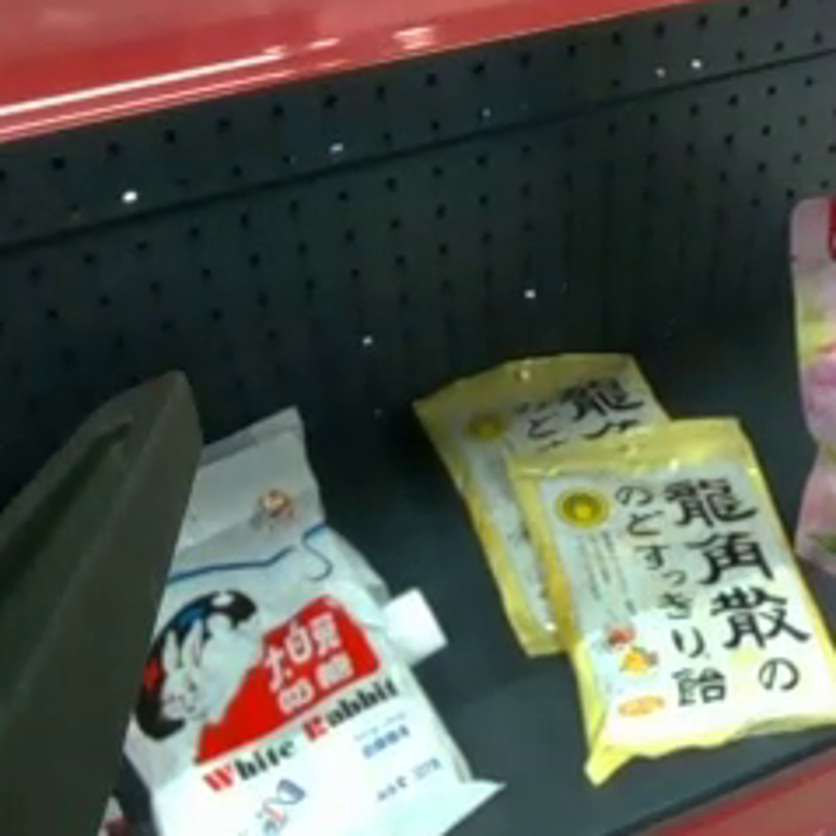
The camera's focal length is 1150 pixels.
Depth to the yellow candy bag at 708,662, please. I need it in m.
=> 0.534 m
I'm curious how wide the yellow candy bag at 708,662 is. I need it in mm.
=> 120 mm
